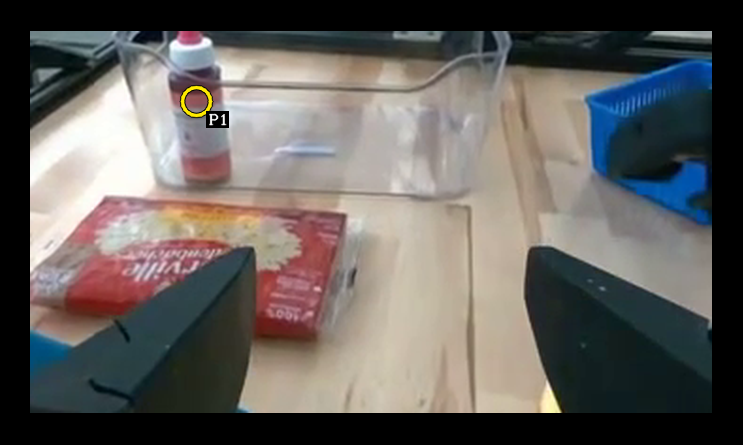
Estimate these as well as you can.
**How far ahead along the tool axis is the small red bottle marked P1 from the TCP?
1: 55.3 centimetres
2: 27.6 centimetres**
2

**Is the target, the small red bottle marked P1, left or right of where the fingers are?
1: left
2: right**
1

